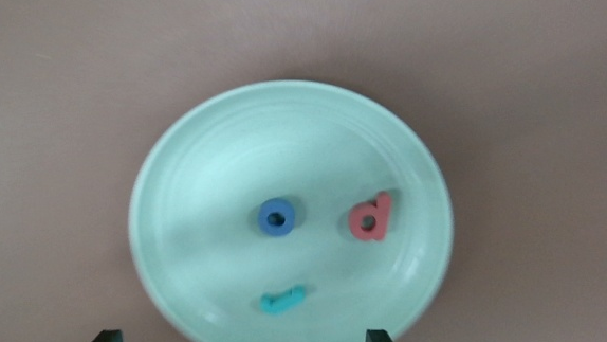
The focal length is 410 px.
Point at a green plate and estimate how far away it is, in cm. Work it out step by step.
Location: (312, 144)
Opposite edges: (129, 226), (452, 226)
Apparent size = 452 - 129 = 323 px
Actual size: about 19.4 cm
Distance from the camera = focal length * actual size / apparent size = 410 * 19.4 / 323 = 24.6 cm
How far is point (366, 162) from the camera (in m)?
0.25
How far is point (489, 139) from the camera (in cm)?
25.0
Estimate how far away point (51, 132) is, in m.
0.26
